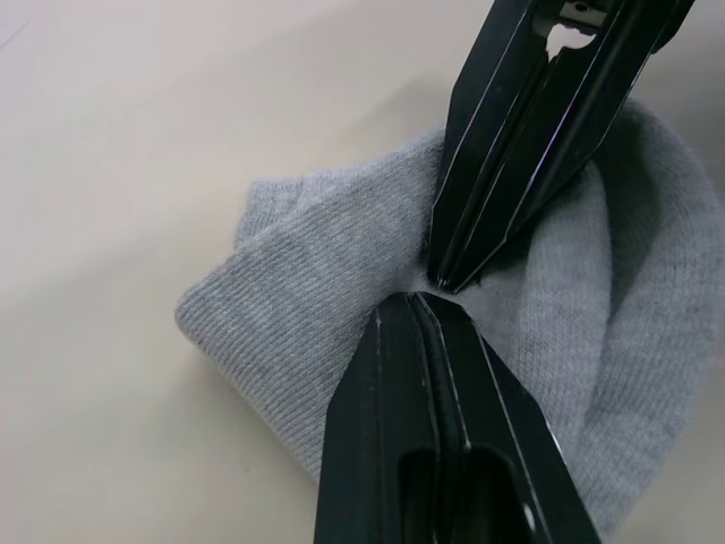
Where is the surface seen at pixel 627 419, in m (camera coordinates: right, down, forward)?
(0.044, 0.024, 0.073)

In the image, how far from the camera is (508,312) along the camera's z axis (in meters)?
0.09

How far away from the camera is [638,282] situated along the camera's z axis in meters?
0.09

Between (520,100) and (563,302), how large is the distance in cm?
4.7

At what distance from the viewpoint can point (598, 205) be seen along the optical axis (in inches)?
3.70

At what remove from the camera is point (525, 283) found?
0.09 meters

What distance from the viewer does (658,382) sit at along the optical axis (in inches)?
2.88

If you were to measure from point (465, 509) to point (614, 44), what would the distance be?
93mm

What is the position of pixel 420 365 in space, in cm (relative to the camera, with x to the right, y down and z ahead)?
(0.9, 1.4, 6.7)

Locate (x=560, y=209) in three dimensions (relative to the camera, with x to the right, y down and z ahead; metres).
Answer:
(0.042, -0.013, 0.094)

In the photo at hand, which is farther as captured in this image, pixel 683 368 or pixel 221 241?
pixel 221 241

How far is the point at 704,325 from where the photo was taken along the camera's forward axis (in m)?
0.07

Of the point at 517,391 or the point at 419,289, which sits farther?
the point at 419,289

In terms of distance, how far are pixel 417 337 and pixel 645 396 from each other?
40mm

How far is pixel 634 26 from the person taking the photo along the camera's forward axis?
0.297ft

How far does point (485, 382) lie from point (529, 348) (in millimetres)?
19

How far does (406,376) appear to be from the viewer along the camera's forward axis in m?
0.07

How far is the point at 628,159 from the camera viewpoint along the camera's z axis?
0.324 ft

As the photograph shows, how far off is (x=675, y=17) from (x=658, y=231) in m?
0.05
